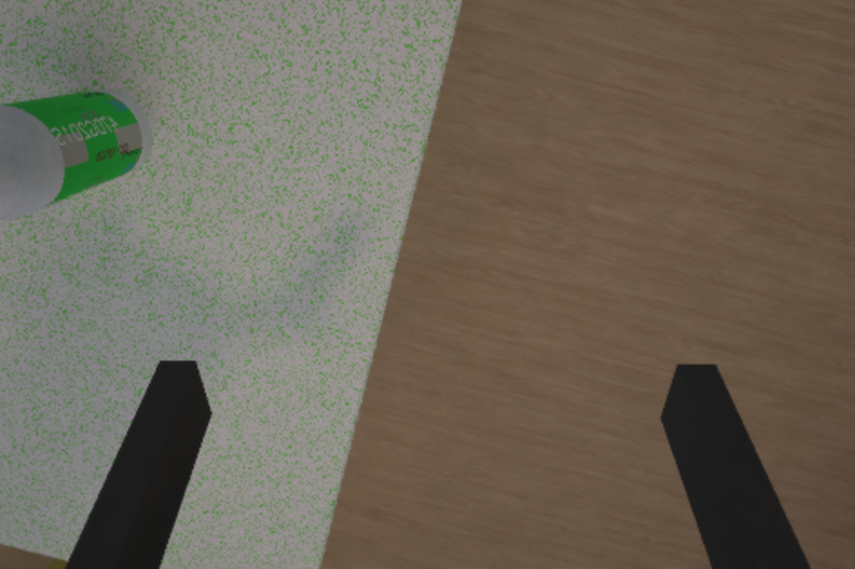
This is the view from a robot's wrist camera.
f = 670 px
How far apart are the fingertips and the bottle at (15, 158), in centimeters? About 25.6 centimeters
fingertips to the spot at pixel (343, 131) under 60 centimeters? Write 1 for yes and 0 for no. 1
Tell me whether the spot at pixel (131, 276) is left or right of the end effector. Left
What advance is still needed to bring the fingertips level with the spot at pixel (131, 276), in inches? About 10.1 inches
